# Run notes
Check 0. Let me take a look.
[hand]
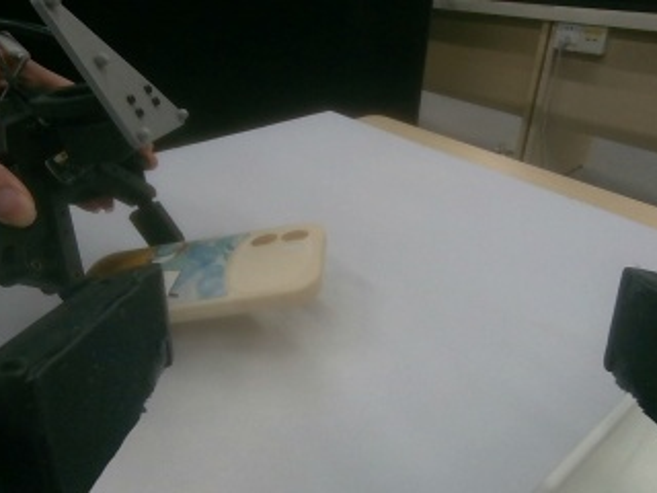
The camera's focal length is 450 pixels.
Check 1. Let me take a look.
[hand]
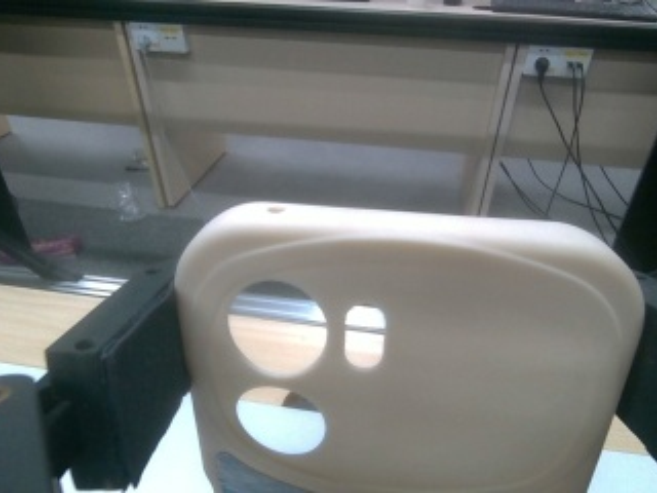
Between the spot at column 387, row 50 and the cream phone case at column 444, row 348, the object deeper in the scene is the spot at column 387, row 50.
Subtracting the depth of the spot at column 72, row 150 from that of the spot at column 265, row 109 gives -0.724 m.
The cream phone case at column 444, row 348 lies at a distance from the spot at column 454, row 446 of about 0.020 m.
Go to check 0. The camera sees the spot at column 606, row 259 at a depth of 0.350 m.
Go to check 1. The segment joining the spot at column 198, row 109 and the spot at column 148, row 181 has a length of 0.541 m.
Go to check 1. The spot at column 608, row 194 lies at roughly 1.560 m from the camera.
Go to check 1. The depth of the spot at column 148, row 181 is 1.938 m.
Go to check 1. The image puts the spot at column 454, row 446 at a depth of 0.081 m.
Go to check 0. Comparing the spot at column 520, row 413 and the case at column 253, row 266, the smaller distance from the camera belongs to the spot at column 520, row 413.
